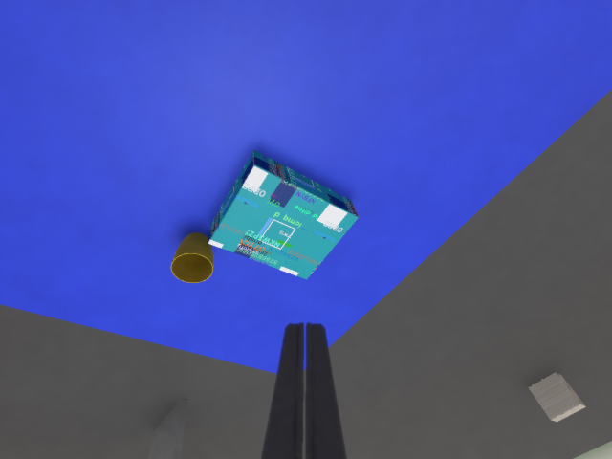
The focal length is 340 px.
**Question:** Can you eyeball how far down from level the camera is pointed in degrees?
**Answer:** Approximately 52 degrees

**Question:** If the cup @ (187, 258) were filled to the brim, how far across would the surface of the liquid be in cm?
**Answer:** Approximately 5cm

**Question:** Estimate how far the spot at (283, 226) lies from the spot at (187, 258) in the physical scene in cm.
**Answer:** Approximately 14cm

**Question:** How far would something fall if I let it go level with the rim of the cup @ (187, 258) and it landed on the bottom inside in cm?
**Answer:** Approximately 5cm

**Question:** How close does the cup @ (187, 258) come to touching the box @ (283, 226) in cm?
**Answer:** Approximately 1cm

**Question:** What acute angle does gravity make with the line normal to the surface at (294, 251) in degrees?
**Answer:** Approximately 0 degrees

